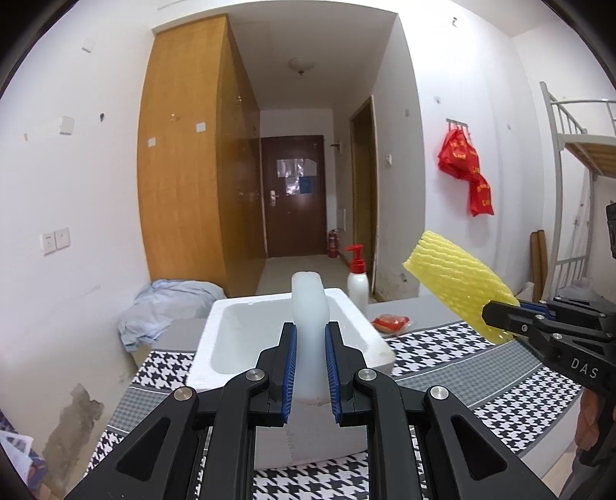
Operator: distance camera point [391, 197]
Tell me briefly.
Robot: 1.78 m or so.
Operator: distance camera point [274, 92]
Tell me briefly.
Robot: 2.61 m or so.
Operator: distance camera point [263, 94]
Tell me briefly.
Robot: 2.62 m or so.
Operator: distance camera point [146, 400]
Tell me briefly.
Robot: 0.28 m or so.
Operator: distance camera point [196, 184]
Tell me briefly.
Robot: 1.24 m or so.
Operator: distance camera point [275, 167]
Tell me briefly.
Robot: 3.56 m or so.
